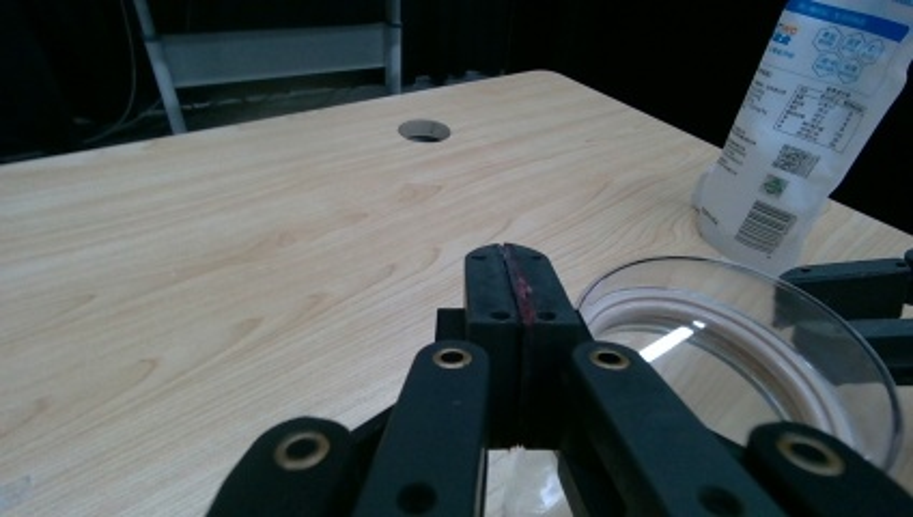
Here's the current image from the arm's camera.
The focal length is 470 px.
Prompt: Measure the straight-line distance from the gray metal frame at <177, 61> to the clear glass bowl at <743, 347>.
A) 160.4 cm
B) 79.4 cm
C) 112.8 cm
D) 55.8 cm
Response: A)

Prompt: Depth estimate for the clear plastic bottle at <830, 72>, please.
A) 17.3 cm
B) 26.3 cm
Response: B)

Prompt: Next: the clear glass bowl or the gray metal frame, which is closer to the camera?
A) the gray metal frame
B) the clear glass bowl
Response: B)

